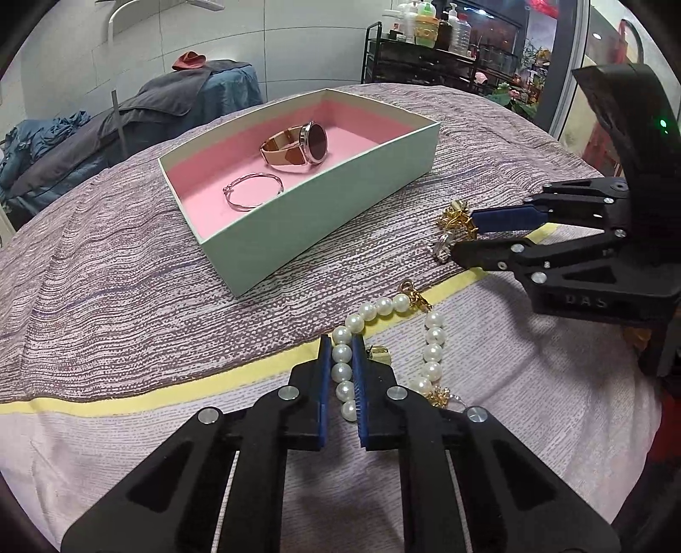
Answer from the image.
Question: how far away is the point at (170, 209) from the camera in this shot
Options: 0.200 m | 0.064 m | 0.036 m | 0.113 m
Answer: 0.200 m

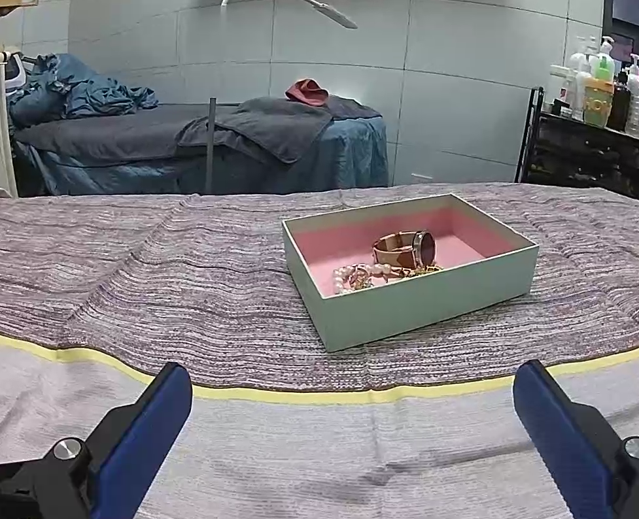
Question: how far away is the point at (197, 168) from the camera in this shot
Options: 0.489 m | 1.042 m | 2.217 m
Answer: 1.042 m

